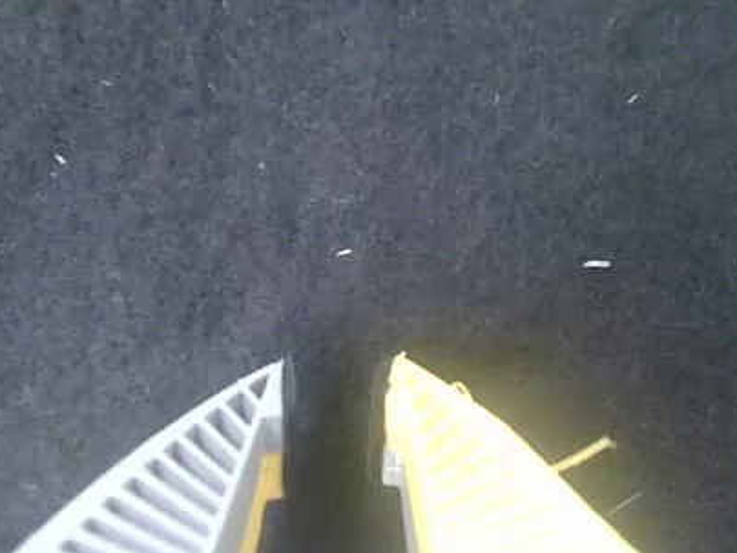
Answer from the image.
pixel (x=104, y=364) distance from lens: 12.9 centimeters.
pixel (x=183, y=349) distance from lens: 12.9 centimeters.
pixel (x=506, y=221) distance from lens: 13.1 centimeters.
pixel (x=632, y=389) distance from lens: 13.1 centimeters.
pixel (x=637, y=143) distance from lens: 13.2 centimeters.
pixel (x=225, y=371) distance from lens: 12.9 centimeters.
